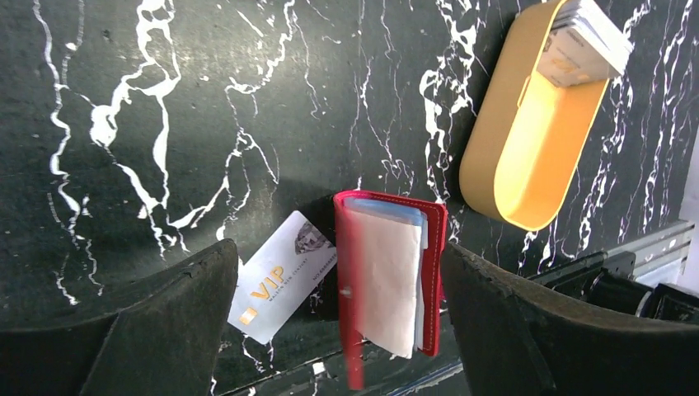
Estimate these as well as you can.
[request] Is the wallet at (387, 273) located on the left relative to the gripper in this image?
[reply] no
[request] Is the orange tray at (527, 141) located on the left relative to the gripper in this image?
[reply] no
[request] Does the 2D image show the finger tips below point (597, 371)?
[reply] No.
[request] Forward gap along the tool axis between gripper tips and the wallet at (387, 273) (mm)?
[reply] 23 millimetres forward.
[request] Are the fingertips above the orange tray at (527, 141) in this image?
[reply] No.
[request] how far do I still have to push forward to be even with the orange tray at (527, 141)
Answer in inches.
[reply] 7.0 inches along the approach axis.
